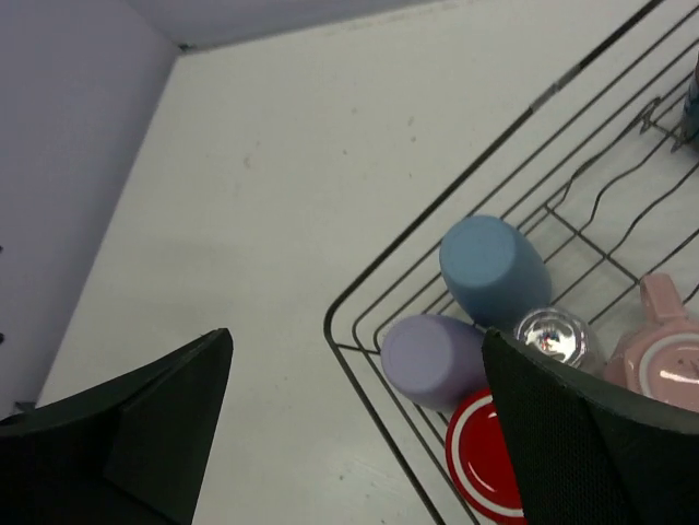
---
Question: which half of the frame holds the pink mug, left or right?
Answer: Right.

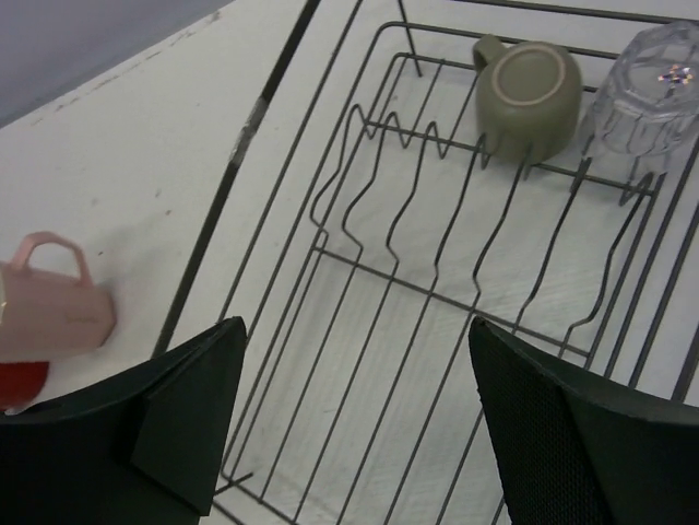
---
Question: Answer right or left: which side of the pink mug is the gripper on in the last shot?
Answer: Right.

